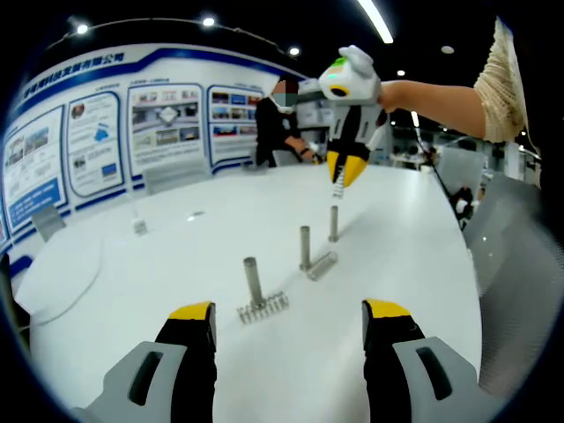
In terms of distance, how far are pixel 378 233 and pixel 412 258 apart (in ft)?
0.303

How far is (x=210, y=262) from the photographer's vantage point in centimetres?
25.7

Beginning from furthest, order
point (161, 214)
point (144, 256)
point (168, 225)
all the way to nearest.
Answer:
point (161, 214) > point (168, 225) > point (144, 256)

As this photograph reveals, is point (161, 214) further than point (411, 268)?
Yes

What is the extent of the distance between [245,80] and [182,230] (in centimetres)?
268.4

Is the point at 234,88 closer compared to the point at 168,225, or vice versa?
the point at 168,225

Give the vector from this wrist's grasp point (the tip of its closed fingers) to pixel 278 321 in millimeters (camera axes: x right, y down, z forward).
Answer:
(-10, 42, 43)

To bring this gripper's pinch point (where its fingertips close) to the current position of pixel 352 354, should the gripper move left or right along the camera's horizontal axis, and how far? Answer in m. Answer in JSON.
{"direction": "right", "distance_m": 0.052}

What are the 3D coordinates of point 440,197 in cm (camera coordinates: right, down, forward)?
(58.3, -6.9, 52.4)

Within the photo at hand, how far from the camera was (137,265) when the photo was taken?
234mm

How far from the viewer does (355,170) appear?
0.242 meters

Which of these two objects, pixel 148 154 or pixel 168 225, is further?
pixel 148 154

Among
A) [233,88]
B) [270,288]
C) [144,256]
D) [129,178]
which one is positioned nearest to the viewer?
[270,288]

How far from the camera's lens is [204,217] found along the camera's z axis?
1.446ft

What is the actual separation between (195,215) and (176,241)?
145 millimetres

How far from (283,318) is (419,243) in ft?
0.862

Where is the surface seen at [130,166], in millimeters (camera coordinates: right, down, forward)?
(-1612, -521, 1409)

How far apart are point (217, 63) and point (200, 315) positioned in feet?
9.183

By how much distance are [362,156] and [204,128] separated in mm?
2266

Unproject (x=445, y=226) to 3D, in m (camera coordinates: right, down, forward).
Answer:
(0.368, 0.023, 0.313)

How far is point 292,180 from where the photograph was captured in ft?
2.785

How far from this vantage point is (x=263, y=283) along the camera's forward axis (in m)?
0.214

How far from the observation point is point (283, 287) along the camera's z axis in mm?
206

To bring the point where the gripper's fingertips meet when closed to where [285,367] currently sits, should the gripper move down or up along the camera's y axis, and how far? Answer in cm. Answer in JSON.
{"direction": "down", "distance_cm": 6.0}

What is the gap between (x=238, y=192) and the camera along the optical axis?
0.677m

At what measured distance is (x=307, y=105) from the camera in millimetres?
2677

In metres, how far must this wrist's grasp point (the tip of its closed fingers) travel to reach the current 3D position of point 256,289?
0.062
